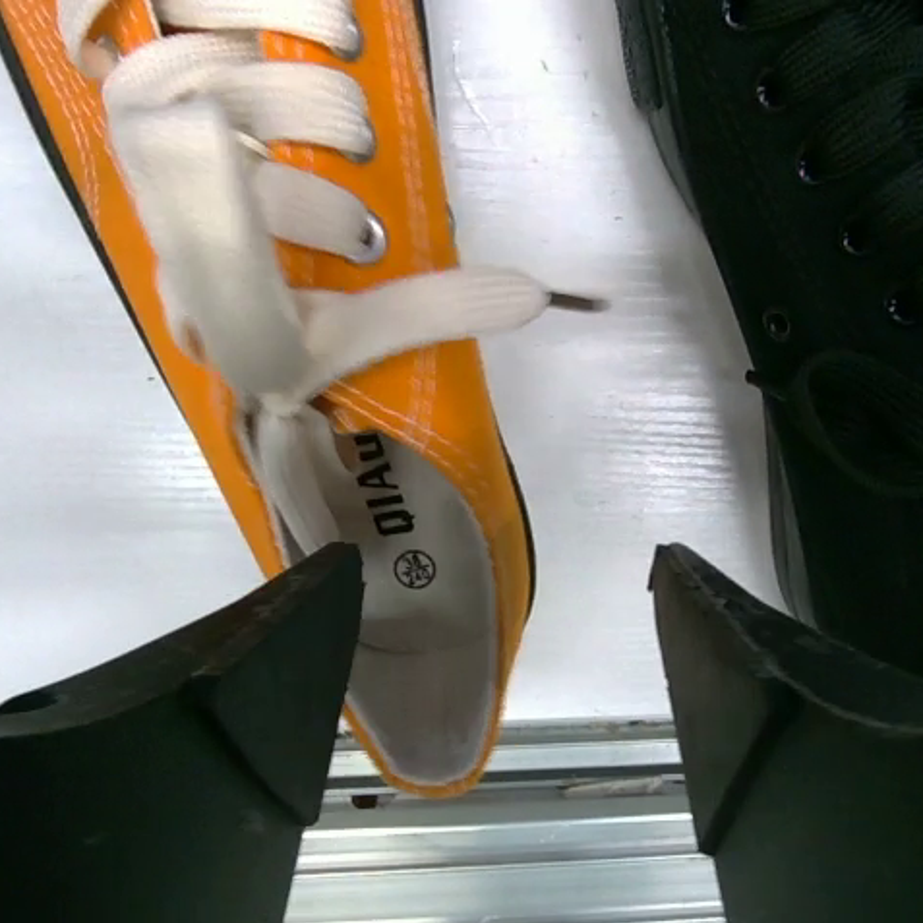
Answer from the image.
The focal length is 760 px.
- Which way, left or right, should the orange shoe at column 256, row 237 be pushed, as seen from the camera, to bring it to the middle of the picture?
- right
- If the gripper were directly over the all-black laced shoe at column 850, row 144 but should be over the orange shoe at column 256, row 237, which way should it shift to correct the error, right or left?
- left
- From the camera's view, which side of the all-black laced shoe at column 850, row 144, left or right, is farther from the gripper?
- right
